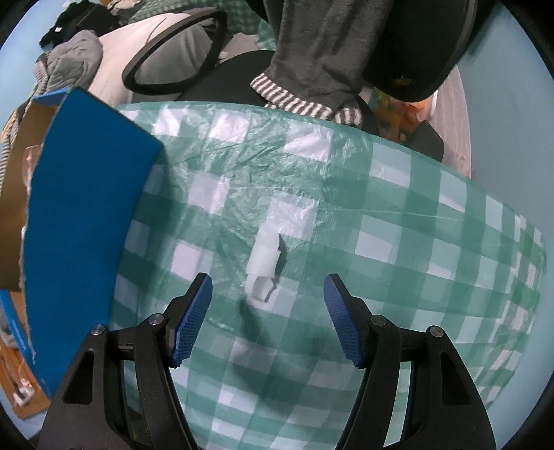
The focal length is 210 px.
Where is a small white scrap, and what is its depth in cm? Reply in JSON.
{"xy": [264, 257], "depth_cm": 14.1}
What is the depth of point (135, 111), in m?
0.188
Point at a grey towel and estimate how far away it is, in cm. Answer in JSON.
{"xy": [312, 53], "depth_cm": 32.0}
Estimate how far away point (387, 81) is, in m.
0.274
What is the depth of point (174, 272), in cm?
16.5
